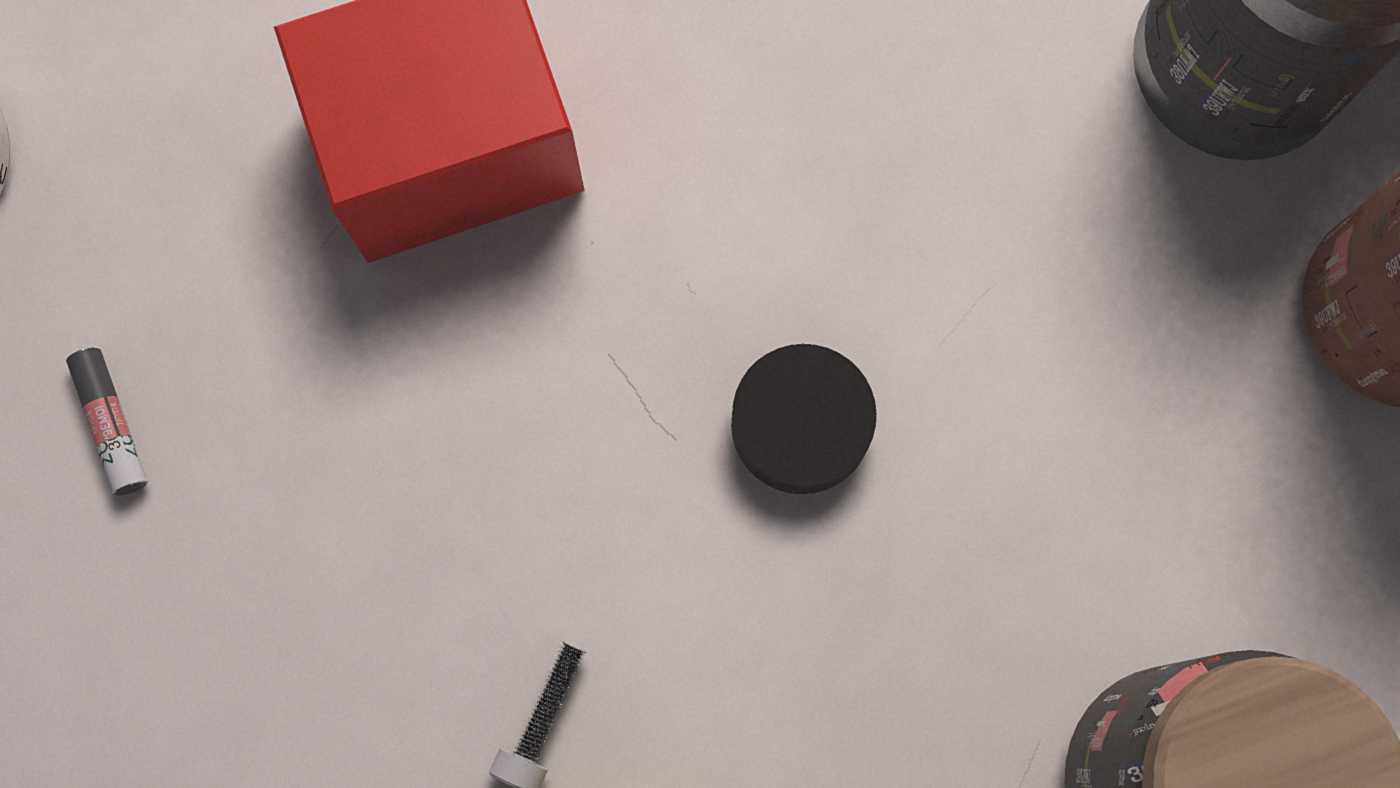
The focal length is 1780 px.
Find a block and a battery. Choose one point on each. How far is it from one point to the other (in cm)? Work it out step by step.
Block: pixel (429, 116), depth ≈ 49.4 cm
Battery: pixel (106, 421), depth ≈ 52.3 cm
Offset in the image plane ≈ 13.1 cm
Depth offset = 52.3 - 49.4 = 2.9 cm
Total distance = √(offset in the image plane² + depth offset²) = √(13.1² + 2.9²) = 13.4 cm
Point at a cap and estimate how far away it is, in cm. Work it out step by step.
Pixel: (803, 418)
Opposite edges: (804, 344), (804, 493)
Apparent span = 493 - 344 = 149 px
Real span ≈ 4.4 cm
Distance = focal length · real span / apparent span = 1780 · 4.4 / 149 = 52.6 cm
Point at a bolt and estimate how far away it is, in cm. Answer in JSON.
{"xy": [523, 759], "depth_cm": 50.2}
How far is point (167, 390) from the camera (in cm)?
53.6
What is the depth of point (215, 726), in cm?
51.6
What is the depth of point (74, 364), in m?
0.527
